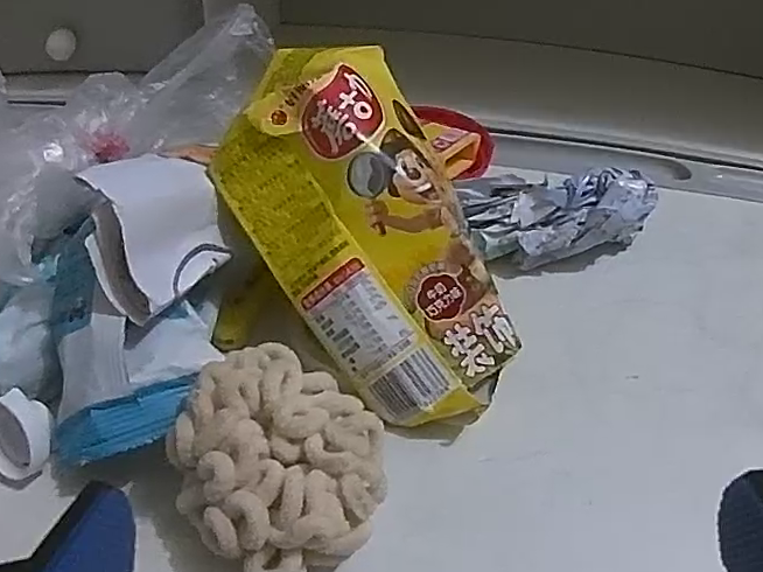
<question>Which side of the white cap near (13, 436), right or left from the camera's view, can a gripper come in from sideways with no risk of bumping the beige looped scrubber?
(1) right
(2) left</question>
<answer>2</answer>
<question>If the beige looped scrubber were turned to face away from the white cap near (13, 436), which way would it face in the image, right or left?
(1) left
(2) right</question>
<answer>2</answer>
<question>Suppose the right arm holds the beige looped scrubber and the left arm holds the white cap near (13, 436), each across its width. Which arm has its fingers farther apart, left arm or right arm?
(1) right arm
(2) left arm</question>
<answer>1</answer>
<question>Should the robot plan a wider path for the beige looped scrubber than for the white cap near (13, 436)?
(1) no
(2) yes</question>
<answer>2</answer>
